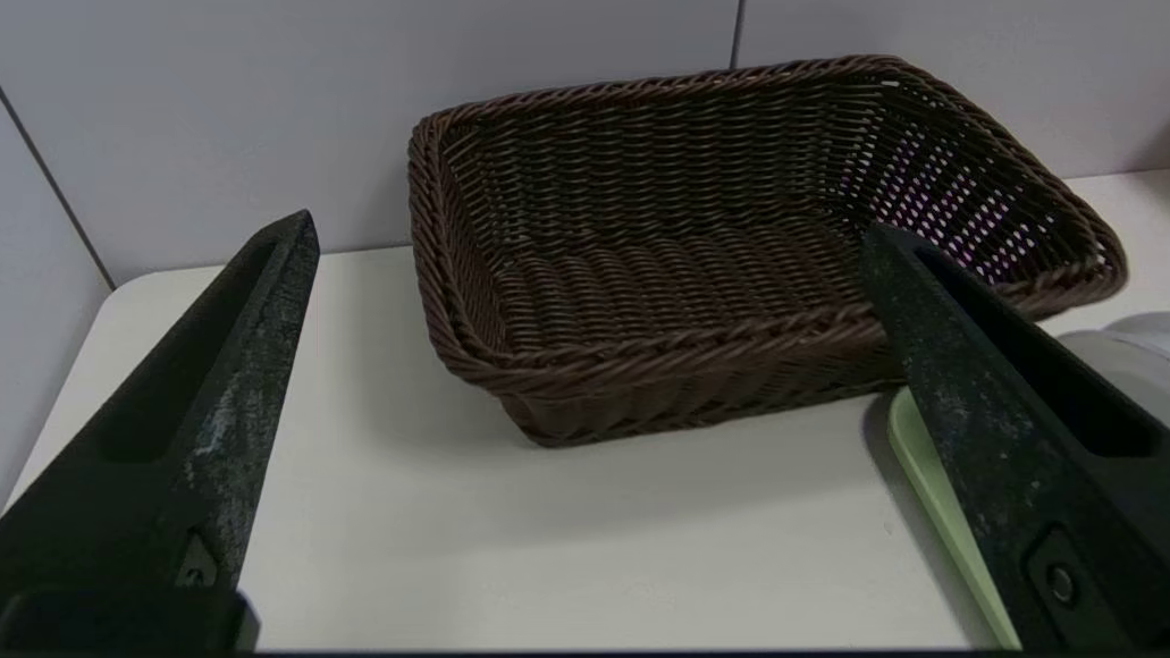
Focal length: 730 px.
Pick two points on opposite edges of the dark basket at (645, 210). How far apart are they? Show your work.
Physical size ≈ 29.7 cm
Opposite edges: (420, 287), (1071, 193)
Apparent size = √((1071 - 420)² + (287 - 193)²) = 658 px
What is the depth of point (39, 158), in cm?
42.8
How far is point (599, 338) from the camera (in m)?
0.398
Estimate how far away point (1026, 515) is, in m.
0.080
